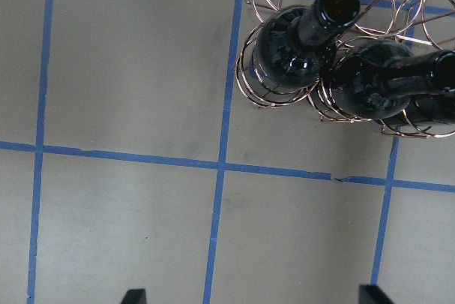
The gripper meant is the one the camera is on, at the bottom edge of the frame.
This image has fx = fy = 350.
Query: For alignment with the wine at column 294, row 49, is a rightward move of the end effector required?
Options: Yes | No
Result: Yes
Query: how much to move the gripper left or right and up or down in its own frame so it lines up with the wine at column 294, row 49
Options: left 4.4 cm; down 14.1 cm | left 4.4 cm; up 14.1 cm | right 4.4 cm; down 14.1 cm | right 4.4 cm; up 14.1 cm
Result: right 4.4 cm; up 14.1 cm
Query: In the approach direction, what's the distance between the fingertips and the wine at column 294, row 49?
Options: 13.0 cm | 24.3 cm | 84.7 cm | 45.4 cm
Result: 13.0 cm
